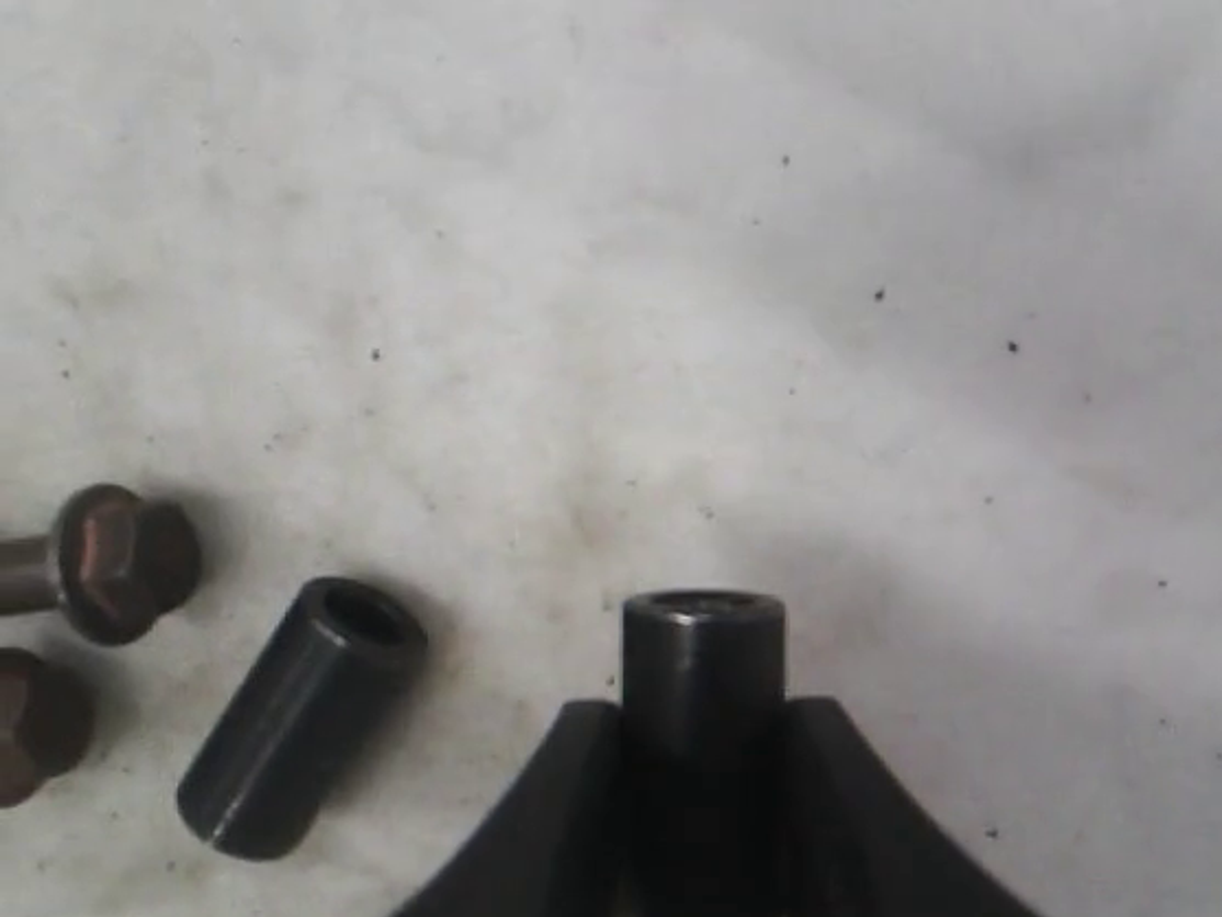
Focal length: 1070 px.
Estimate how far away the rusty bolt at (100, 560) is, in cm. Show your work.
Physical span ≈ 1.8 cm
Edge pixels: (79, 630), (122, 490)
Span in the image = √((122 − 79)² + (630 − 490)²) = 146 px
Distance = focal length × physical span / span in the image = 1070 × 1.8 / 146 = 13.2 cm
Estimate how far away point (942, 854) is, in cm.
8.4
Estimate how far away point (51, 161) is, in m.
0.14
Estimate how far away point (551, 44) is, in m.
0.14
